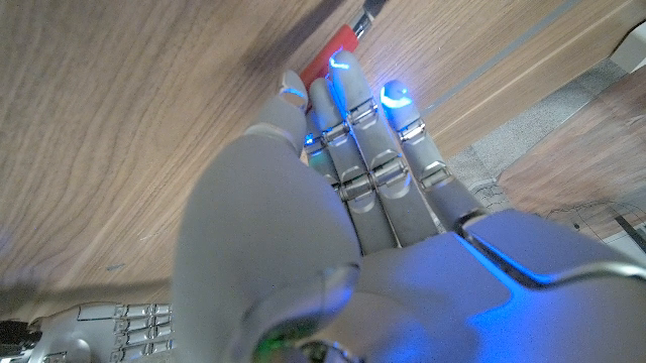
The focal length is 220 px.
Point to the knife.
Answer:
(343, 41)

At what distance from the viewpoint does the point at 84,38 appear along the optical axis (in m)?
0.130

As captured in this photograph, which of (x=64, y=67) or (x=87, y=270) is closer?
(x=64, y=67)

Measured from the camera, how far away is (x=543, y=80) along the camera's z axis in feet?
1.331

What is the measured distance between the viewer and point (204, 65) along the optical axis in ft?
0.545

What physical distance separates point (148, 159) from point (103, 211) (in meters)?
0.094

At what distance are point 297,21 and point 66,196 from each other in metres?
0.259

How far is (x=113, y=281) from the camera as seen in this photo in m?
0.394

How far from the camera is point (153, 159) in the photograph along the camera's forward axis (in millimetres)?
218

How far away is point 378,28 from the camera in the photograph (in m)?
0.197

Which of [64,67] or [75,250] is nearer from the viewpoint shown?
[64,67]

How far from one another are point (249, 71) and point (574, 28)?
445 millimetres

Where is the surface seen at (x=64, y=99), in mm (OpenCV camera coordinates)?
(-174, -58, 150)

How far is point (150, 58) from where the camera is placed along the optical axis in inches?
5.92

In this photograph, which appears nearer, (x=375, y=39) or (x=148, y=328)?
(x=375, y=39)

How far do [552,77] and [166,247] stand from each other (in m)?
0.731

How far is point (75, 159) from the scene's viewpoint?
187mm

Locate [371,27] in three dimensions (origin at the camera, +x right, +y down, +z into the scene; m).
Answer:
(0.041, -0.132, 0.194)
